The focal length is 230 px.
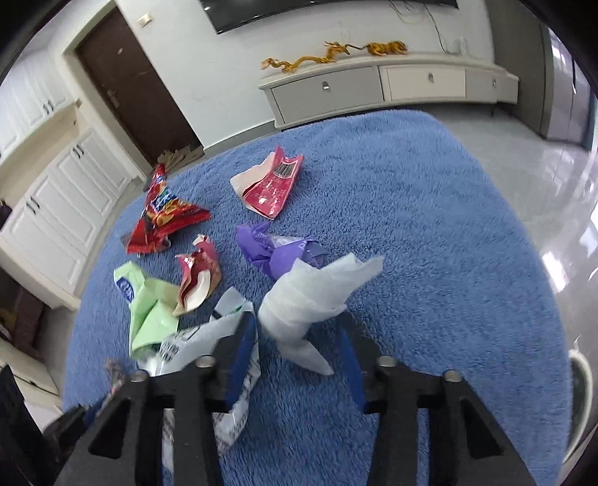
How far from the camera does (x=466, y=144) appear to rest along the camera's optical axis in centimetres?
83.8

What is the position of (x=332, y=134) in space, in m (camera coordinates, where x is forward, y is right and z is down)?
(0.246, 0.045, -0.153)

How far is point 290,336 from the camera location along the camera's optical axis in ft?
0.366

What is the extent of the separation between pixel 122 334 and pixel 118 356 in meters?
0.025

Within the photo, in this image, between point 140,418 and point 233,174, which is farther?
point 233,174

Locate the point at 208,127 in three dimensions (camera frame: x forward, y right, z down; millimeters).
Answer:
(1347, -612, -938)

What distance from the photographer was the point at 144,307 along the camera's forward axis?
0.152 meters

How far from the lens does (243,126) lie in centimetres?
137.5

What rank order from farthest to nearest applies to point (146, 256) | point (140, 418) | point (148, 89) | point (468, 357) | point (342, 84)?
point (148, 89) > point (342, 84) > point (146, 256) > point (468, 357) > point (140, 418)

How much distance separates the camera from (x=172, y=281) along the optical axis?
0.661 feet

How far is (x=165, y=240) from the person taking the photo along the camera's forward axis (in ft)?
0.680

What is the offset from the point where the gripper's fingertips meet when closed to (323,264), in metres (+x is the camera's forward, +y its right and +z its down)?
(0.027, 0.018, -0.034)

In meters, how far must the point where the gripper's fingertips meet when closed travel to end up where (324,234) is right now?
0.073

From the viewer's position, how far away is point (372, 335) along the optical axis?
12.1 cm

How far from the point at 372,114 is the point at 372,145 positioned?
0.259 ft

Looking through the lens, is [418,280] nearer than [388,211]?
Yes

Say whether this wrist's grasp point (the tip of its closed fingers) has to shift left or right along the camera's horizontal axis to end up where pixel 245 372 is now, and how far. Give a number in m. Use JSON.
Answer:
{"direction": "left", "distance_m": 0.022}

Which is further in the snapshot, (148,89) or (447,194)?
(148,89)

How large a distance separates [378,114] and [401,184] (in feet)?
0.476

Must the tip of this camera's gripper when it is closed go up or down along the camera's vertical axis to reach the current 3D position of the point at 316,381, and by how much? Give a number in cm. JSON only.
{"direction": "down", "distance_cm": 3.2}

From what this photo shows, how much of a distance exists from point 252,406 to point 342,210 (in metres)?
0.156

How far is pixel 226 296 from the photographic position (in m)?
0.160

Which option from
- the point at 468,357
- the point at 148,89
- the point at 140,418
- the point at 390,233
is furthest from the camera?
the point at 148,89

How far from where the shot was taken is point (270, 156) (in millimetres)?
218

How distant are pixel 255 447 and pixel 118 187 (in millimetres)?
2545

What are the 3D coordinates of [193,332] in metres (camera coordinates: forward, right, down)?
(0.113, -0.056, 0.040)

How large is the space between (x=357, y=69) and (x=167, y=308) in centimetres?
130.8
